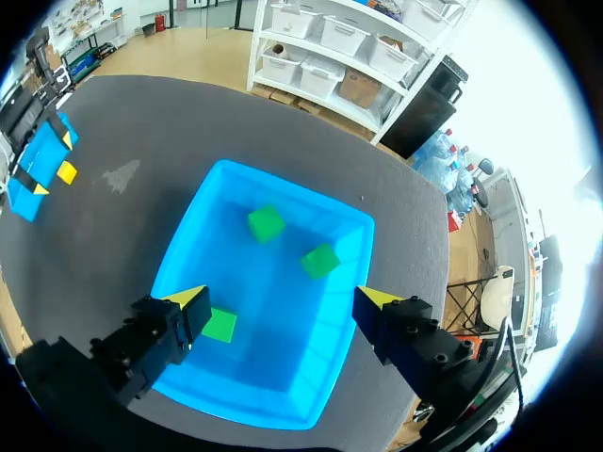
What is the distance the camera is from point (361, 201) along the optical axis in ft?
0.934

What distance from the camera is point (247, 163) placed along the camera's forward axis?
0.879 feet

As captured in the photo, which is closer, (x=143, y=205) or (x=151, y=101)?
(x=143, y=205)

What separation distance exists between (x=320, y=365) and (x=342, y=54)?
140.2 centimetres

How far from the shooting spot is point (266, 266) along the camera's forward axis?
8.59 inches

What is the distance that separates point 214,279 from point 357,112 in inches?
59.77

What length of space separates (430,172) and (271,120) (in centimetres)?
130.9

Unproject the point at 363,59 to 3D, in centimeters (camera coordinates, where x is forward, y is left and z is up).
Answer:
(90.9, -47.6, 103.7)

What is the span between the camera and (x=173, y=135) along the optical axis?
0.262 m

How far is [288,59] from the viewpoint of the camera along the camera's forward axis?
1038mm

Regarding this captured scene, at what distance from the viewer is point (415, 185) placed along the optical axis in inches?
12.96

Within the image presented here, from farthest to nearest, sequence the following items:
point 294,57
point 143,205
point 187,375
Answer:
point 294,57 → point 143,205 → point 187,375

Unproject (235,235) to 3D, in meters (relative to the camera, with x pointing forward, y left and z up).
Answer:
(0.223, 0.062, -0.018)

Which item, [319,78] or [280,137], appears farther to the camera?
[319,78]

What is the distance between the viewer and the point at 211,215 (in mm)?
213

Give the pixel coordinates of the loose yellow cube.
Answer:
(66, 171)

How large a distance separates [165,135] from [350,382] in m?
0.458

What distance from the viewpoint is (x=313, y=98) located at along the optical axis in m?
1.255
